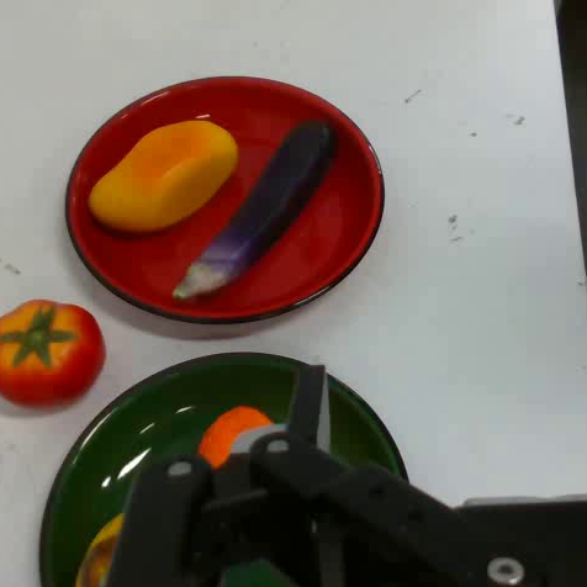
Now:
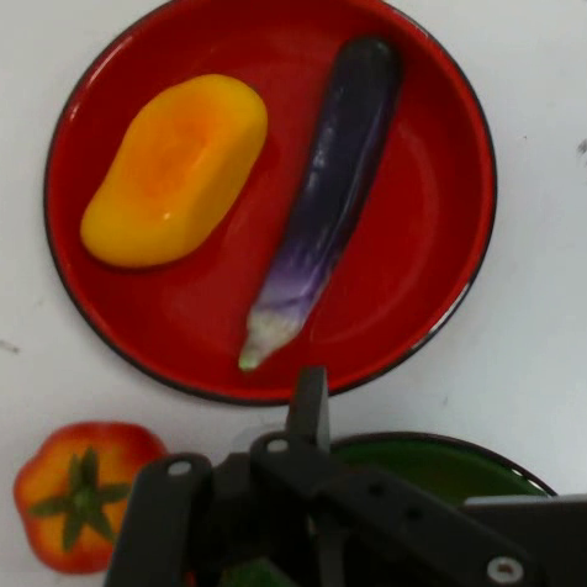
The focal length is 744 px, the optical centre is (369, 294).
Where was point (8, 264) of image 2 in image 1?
[30, 219]
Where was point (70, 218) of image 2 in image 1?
[85, 188]
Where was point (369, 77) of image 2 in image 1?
[310, 139]
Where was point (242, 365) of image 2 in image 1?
[174, 293]
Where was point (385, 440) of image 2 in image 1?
[263, 359]
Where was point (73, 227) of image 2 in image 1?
[85, 193]
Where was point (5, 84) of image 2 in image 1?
[67, 117]
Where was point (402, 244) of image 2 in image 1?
[311, 252]
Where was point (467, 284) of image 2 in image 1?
[347, 270]
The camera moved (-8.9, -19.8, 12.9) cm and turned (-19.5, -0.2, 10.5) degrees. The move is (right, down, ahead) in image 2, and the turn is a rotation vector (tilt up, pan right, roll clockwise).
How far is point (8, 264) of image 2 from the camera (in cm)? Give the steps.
Match in image 1: (30, 219)
Lens distortion: small
Without the rotation = (30, 219) rotated by (19.5, 0.2, -10.5) degrees = (-28, 17)
Disparity in y = 17 − 264 = -247 px
Pixels from centre = 17 − 294 = -277 px
Depth = (focal length × move down − pixels from centre × move ahead) ÷ disparity = (744 × (-19.8) − (-277) × 12.9) ÷ (-247) = (-14731.2 − (-3573.3)) ÷ (-247) = -11157.9 ÷ (-247) = 45.2 cm
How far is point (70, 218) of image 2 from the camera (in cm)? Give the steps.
Match in image 1: (85, 188)
Lens distortion: small
Without the rotation = (85, 188) rotated by (19.5, 0.2, -10.5) degrees = (18, -30)
Disparity in y = -30 − 218 = -248 px
Pixels from centre = -30 − 294 = -324 px
Depth = (focal length × move down − pixels from centre × move ahead) ÷ disparity = (744 × (-19.8) − (-324) × 12.9) ÷ (-248) = (-14731.2 − (-4179.6)) ÷ (-248) = -10551.6 ÷ (-248) = 42.5 cm
